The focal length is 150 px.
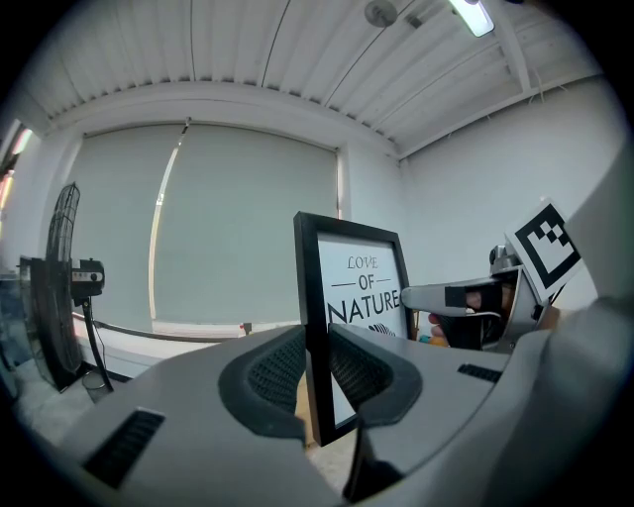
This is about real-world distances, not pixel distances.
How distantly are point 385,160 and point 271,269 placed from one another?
2390 mm

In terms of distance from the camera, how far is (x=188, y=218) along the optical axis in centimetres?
119.6

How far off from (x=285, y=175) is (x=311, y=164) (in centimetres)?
40.9

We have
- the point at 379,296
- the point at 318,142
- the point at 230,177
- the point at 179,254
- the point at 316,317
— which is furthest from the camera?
the point at 318,142

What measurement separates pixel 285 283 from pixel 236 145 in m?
1.720

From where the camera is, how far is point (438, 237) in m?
1.824

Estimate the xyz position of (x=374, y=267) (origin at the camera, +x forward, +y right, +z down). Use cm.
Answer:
(14.9, 5.8, 1.7)

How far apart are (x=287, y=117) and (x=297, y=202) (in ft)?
3.621

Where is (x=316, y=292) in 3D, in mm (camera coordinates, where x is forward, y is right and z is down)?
(119, -2, 33)

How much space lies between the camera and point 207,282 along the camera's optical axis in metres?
1.254

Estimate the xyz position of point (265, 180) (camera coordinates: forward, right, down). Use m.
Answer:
(1.549, -0.594, -0.804)

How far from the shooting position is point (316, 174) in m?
1.829

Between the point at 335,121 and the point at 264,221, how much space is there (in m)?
1.595

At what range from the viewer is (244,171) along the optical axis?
4.752 feet

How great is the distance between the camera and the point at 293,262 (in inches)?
64.63

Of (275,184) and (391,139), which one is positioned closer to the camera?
(275,184)

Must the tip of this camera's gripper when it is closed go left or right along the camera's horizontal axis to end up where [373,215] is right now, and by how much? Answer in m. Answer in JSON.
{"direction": "right", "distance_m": 0.717}

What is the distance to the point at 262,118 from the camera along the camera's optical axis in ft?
4.579

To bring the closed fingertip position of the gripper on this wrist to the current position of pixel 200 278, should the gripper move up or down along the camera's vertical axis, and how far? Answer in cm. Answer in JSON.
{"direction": "down", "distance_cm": 21.0}

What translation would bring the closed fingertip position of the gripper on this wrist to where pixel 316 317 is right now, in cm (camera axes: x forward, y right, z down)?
(0.4, -1.0, -0.1)

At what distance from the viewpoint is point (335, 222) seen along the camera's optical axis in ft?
0.457

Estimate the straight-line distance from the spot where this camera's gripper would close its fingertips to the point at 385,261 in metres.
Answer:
0.091

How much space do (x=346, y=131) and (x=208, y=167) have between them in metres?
1.789

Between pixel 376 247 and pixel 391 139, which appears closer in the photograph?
pixel 376 247

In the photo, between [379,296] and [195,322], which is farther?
[195,322]

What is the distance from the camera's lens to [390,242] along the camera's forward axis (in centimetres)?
17.0

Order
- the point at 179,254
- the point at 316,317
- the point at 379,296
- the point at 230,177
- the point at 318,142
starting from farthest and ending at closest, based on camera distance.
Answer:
the point at 318,142
the point at 230,177
the point at 179,254
the point at 379,296
the point at 316,317
